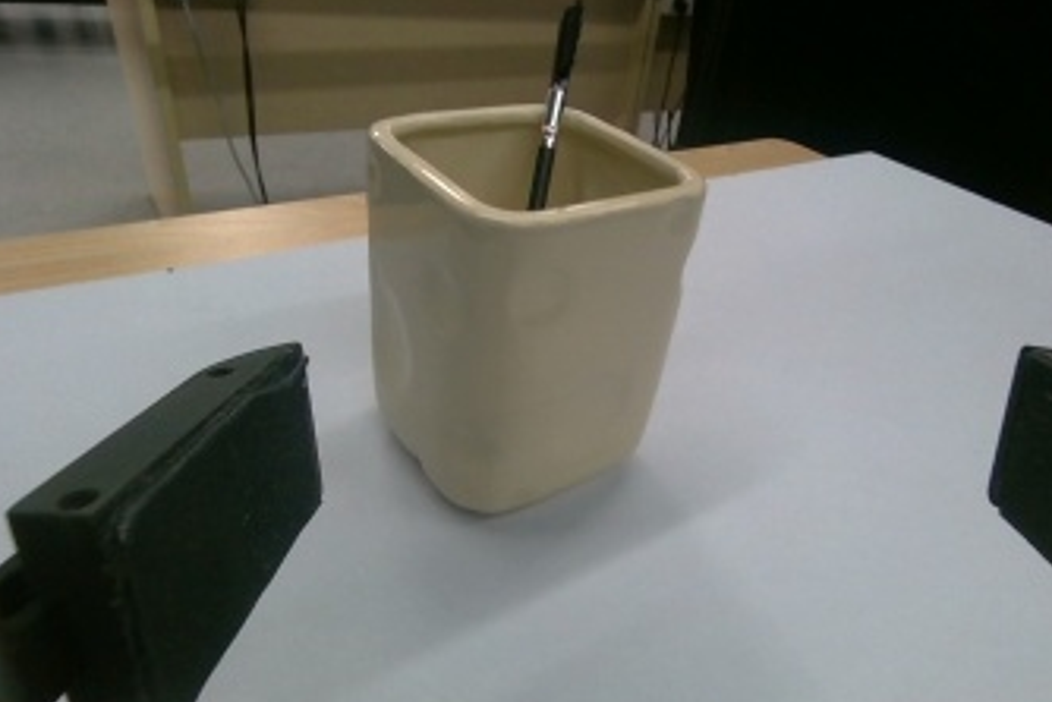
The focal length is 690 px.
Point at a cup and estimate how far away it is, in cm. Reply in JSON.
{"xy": [524, 300], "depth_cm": 17.1}
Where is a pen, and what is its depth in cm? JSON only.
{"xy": [540, 184], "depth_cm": 22.0}
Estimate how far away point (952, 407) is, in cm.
31.8
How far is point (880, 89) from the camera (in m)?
1.24
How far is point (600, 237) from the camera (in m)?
0.17
